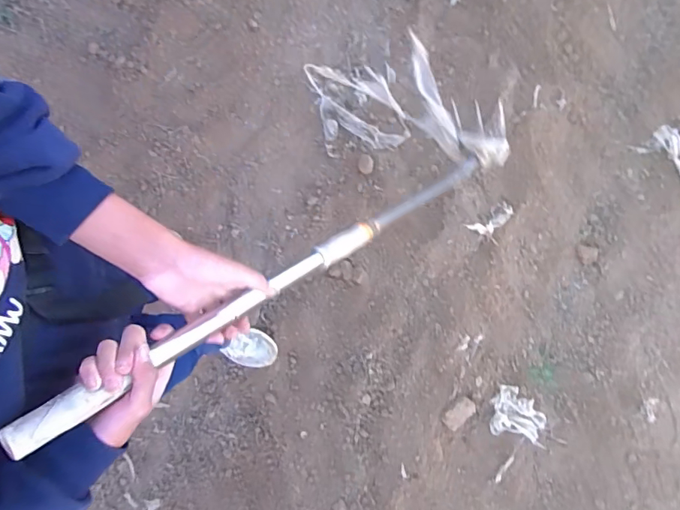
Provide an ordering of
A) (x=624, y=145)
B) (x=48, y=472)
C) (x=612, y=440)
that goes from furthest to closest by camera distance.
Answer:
1. (x=624, y=145)
2. (x=612, y=440)
3. (x=48, y=472)

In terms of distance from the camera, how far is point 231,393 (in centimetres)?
128.1

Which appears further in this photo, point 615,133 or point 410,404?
point 615,133

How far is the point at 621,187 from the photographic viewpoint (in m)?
1.44

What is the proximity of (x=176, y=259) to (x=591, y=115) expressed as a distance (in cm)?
146.5

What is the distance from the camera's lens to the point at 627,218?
1416 millimetres

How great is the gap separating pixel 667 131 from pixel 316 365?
1.29m

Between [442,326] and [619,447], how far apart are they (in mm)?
567

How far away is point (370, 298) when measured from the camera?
1.33 metres

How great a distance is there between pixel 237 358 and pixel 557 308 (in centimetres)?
93.4

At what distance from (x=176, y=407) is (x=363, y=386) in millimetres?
502

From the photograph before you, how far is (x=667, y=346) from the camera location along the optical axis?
4.267 feet

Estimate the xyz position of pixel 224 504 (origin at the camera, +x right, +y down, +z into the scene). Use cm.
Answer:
(-29.7, 64.2, 121.1)

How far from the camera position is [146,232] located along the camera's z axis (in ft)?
1.39

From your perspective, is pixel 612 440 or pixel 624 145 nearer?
pixel 612 440

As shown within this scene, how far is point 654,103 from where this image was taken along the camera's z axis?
1459mm

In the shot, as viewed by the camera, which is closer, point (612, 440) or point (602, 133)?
point (612, 440)

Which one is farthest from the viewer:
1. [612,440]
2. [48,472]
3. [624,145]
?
[624,145]

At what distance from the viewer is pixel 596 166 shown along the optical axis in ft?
4.78

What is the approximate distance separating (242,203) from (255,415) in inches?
23.30

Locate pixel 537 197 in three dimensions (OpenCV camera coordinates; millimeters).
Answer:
(595, -172, 1397)

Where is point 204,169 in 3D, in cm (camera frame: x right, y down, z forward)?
(-38.5, -24.4, 135.5)

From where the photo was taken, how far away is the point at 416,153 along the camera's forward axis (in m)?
1.40
